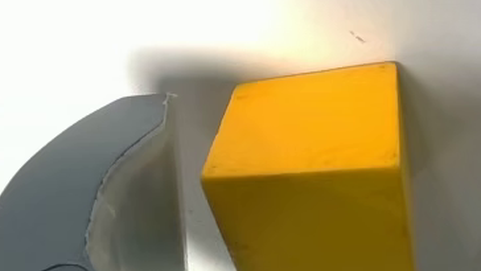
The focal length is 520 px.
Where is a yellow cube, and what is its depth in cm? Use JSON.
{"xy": [307, 169], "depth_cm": 10.3}
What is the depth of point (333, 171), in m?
0.100
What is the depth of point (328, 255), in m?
0.113
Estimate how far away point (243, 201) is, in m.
0.111
